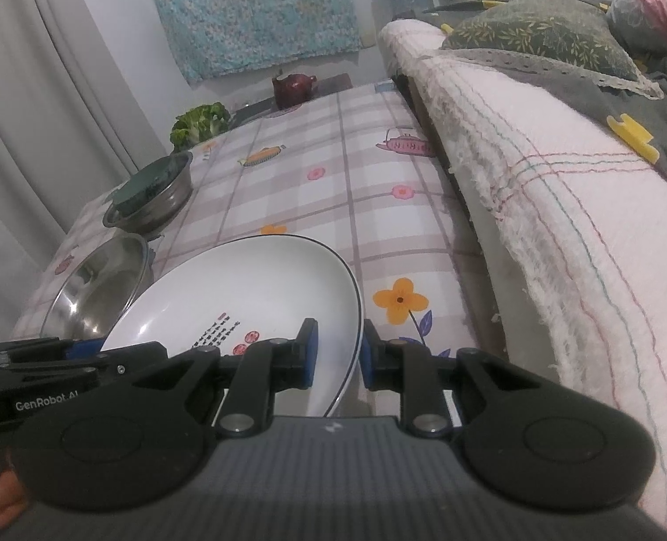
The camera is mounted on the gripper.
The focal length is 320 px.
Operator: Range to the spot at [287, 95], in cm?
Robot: I'd say 64.5 centimeters.
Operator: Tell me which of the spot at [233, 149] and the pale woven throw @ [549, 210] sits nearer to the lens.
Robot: the pale woven throw @ [549, 210]
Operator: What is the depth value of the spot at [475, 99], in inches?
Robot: It's about 10.3 inches away.
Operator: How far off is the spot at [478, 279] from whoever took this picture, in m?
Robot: Depth: 0.210 meters.
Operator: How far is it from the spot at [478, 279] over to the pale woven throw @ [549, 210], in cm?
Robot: My estimate is 7.4 centimeters.
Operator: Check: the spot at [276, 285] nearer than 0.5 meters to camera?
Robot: yes
